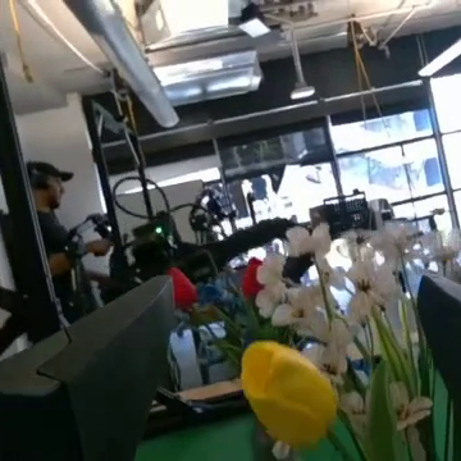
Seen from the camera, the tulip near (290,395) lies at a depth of 6.4 in.
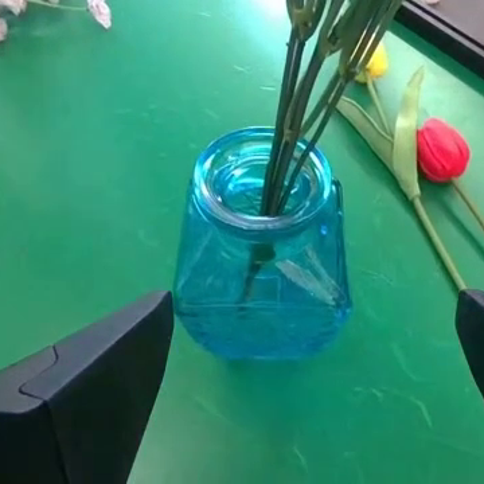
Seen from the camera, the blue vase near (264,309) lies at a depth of 6.4 in.
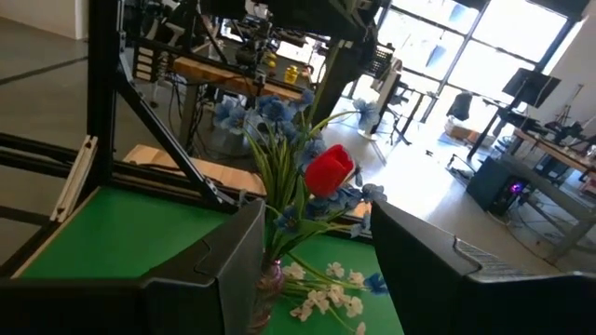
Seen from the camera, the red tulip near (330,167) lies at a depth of 9.5 in.
